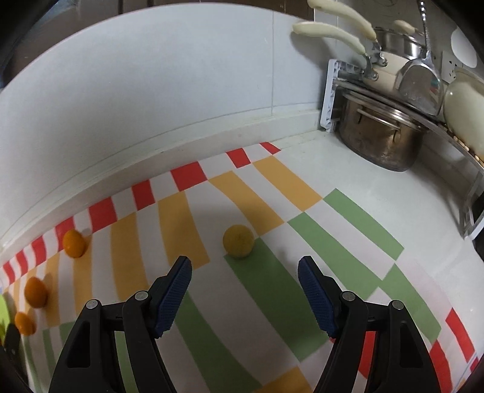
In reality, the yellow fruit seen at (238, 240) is 3 cm wide.
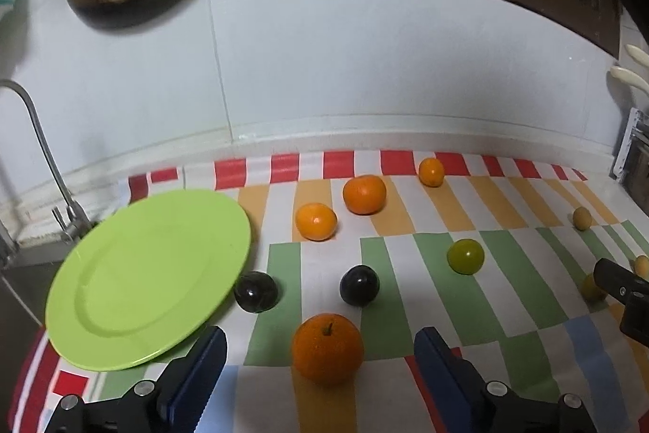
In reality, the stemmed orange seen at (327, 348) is 4 cm wide.
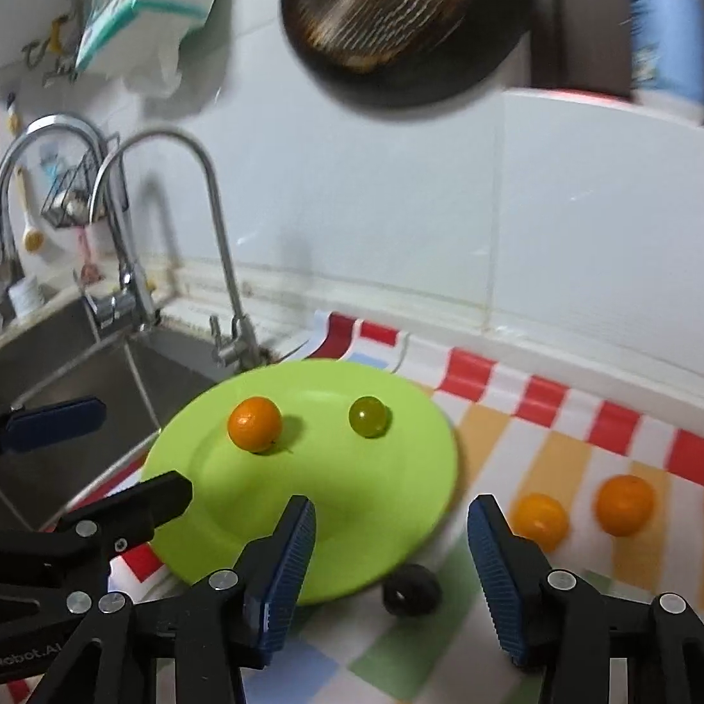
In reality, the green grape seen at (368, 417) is 3 cm wide.
